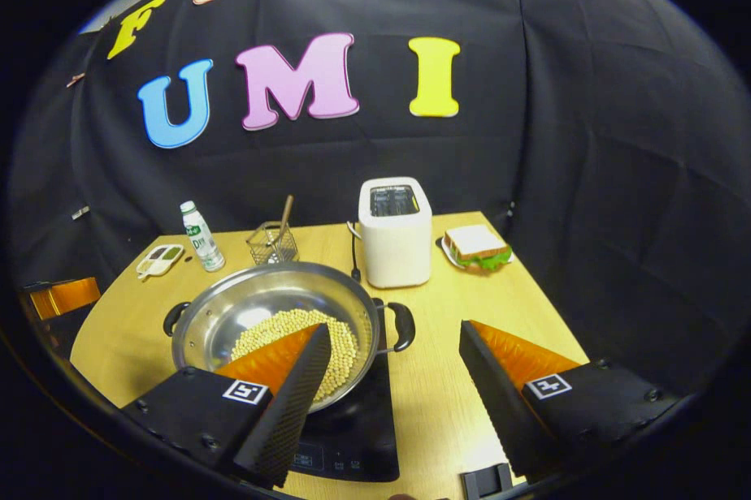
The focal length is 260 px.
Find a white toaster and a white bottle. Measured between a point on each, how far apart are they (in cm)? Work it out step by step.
White toaster: pixel (395, 217), depth ≈ 43.8 cm
White bottle: pixel (200, 237), depth ≈ 51.7 cm
Offset in the image plane ≈ 48.3 cm
Depth offset = 51.7 - 43.8 = 7.9 cm
Total distance = sqrt(offset in the image plane^2 + depth offset^2) = sqrt(48.3^2 + 7.9^2) = 48.9 cm
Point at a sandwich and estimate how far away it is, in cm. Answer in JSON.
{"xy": [475, 247], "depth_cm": 50.7}
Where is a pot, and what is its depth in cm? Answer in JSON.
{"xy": [265, 290], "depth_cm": 37.7}
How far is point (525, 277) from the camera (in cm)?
46.6
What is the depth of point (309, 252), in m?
0.639
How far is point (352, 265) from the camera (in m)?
0.578
